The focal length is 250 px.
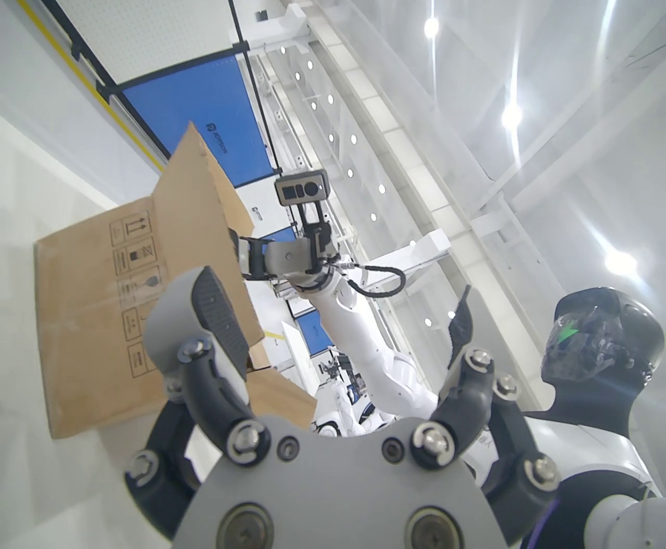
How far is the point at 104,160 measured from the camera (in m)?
1.494

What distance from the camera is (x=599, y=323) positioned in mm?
422

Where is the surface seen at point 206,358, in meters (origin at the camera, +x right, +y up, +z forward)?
(-0.042, -0.027, 0.076)

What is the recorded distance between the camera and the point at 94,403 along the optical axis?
237 mm

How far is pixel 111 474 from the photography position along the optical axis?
26.6 cm

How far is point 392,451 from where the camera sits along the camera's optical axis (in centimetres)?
6.1

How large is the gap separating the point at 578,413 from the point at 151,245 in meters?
0.702

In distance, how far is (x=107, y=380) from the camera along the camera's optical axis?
0.245 meters

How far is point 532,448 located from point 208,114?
292.2cm

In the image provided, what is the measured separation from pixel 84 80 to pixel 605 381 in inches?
115.21

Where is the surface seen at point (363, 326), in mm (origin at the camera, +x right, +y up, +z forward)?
(45, -97, 462)

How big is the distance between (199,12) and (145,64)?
550 mm

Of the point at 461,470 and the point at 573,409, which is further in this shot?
the point at 573,409

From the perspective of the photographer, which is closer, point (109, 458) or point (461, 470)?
point (461, 470)

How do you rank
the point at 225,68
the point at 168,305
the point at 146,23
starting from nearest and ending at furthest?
the point at 168,305
the point at 146,23
the point at 225,68

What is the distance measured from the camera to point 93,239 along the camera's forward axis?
301 millimetres

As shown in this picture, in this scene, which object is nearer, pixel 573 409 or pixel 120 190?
pixel 573 409

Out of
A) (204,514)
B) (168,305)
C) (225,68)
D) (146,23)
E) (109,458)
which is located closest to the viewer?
(204,514)

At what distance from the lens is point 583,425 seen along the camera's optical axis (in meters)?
0.369

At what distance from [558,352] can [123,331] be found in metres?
0.704

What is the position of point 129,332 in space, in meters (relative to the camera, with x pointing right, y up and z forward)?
(-0.232, -0.064, 0.262)

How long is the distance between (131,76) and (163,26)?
1.523 feet

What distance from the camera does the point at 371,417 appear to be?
5.967 ft
